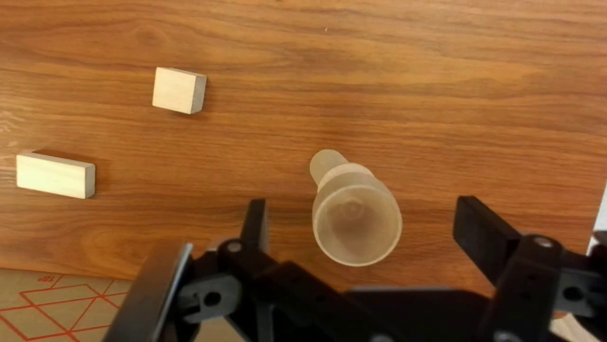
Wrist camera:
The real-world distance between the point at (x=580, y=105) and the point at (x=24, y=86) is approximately 46.1 cm.
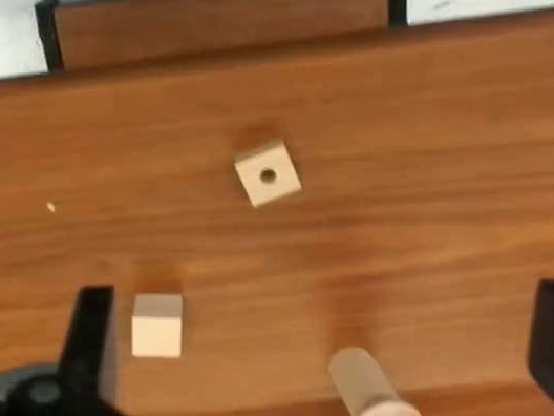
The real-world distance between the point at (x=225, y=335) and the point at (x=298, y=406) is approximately 7.8 cm.
